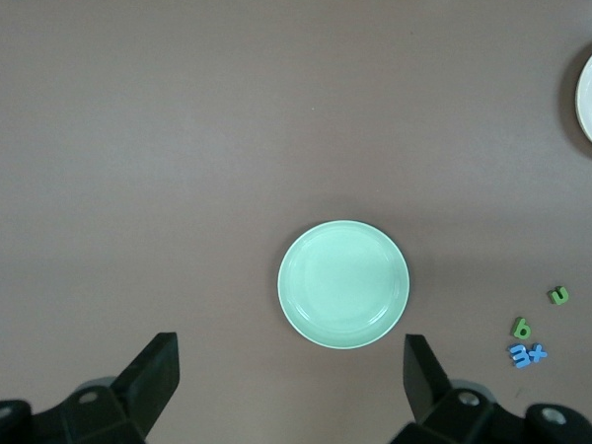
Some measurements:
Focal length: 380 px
Aligning the TCP with the green plate at pixel 343,284 requires a shift to the right.
